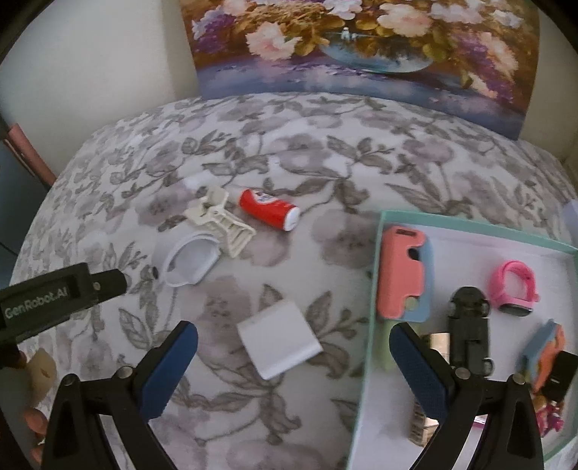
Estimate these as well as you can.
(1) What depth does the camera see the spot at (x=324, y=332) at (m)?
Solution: 0.155
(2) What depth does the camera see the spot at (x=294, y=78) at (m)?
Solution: 0.321
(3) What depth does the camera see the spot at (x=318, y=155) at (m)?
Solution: 0.243
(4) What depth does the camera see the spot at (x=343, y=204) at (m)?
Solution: 0.207
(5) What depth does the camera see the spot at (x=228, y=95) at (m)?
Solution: 0.368
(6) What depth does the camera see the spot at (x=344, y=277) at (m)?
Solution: 0.174
